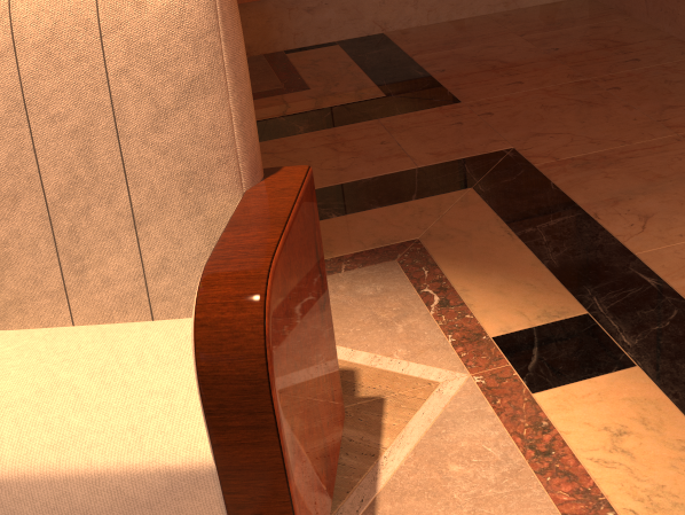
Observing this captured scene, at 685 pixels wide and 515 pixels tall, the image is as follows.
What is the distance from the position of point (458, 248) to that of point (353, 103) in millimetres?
1296

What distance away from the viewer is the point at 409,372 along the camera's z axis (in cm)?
223

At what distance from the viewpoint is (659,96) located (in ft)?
11.6

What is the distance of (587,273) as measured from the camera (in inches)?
98.6

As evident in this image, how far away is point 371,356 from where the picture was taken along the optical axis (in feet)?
7.56

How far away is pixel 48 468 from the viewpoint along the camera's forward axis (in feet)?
4.99

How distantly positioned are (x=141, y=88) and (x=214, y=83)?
0.12 metres

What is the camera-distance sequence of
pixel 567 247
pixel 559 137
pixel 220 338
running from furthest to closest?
pixel 559 137
pixel 567 247
pixel 220 338

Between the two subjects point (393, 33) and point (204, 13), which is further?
point (393, 33)

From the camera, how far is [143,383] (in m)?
1.63

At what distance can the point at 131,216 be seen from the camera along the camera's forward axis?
176 cm

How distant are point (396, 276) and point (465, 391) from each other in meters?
0.54

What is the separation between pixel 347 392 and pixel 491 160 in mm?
1271

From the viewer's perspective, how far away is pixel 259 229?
5.19 ft

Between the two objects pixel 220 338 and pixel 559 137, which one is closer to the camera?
pixel 220 338

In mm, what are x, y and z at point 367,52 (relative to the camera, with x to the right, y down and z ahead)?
(109, -896, 4429)

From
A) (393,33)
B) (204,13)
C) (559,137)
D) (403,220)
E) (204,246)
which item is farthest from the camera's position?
(393,33)

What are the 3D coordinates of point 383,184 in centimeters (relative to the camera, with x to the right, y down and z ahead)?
(13, -23, 315)

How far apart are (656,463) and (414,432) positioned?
1.56 ft

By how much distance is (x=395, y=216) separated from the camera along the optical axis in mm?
2934

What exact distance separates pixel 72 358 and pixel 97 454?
0.24 meters

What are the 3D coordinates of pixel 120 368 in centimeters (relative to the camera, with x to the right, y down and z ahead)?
(-36, 18, 166)

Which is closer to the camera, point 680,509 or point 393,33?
point 680,509
